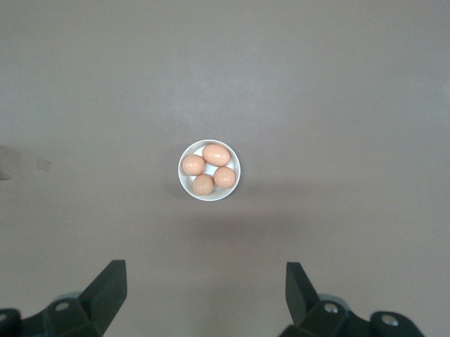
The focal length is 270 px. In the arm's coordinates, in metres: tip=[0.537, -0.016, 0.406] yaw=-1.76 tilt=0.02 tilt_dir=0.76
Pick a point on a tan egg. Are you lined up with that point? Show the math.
Tan egg: pixel (223, 175)
Where the gripper would land: (222, 181)
Error right in the image: about 0.002 m
Error up in the image: about 0.010 m
Image right, in the arm's axes = (cos(yaw), sin(yaw)) = (cos(-1.76), sin(-1.76)) = (-0.188, -0.982)
Image up, in the arm's axes = (-sin(yaw), cos(yaw)) = (0.982, -0.188)
Move = error right * image right + error up * image up = 0.002 * (-0.188, -0.982) + 0.010 * (0.982, -0.188) = (0.009, -0.004) m
New position = tip + move = (0.537, -0.016) + (0.009, -0.004) = (0.546, -0.020) m
Distance to move = sqrt(0.009^2 + (-0.004)^2) = 0.010 m
Lined up (within 0.02 m)? 0.010 < 0.02, so yes
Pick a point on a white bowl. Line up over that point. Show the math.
White bowl: pixel (219, 193)
Where the gripper would land: (222, 181)
Error right in the image: about -0.007 m
Error up in the image: about -0.026 m
Image right, in the arm's axes = (cos(yaw), sin(yaw)) = (cos(-1.76), sin(-1.76)) = (-0.188, -0.982)
Image up, in the arm's axes = (-sin(yaw), cos(yaw)) = (0.982, -0.188)
Move = error right * image right + error up * image up = -0.007 * (-0.188, -0.982) + (-0.026) * (0.982, -0.188) = (-0.024, 0.012) m
New position = tip + move = (0.537, -0.016) + (-0.024, 0.012) = (0.513, -0.004) m
Distance to move = sqrt((-0.024)^2 + 0.012^2) = 0.027 m
Lined up before moving (within 0.02 m)? 0.027 >= 0.02, so no
